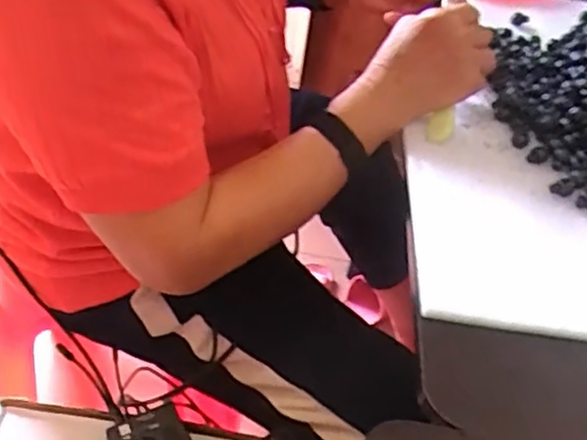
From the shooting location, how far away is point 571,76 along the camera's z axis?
0.69 m

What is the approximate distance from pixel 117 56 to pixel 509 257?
320mm

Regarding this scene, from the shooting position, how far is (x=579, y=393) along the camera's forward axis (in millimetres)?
471

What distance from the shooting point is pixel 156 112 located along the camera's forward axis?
507mm

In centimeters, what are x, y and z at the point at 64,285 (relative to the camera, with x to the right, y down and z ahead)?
(-23.5, 6.7, 69.6)

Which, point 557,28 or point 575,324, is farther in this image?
point 557,28

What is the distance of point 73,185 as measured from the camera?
519 millimetres

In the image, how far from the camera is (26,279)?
0.70 m

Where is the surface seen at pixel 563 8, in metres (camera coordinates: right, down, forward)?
(0.321, -0.254, 0.861)

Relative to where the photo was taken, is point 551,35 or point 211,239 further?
point 551,35

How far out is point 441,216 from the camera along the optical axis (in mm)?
556

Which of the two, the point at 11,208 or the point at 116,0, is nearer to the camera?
the point at 116,0

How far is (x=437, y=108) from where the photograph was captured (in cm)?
64.9

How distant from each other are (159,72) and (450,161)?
0.887ft

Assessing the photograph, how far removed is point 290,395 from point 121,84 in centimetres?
34.9

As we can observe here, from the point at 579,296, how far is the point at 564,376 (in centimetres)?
6.8

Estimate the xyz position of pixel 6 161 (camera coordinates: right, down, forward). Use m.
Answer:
(-0.258, -0.053, 0.602)

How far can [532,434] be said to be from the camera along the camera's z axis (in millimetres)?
443

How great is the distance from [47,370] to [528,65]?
27.08 inches

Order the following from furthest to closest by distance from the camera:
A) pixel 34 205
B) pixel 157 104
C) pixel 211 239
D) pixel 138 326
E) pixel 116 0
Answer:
pixel 138 326
pixel 34 205
pixel 211 239
pixel 157 104
pixel 116 0

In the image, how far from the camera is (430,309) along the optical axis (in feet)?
1.64

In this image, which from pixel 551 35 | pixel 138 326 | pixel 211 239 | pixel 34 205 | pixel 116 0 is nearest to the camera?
pixel 116 0

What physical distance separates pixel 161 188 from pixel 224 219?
0.195ft
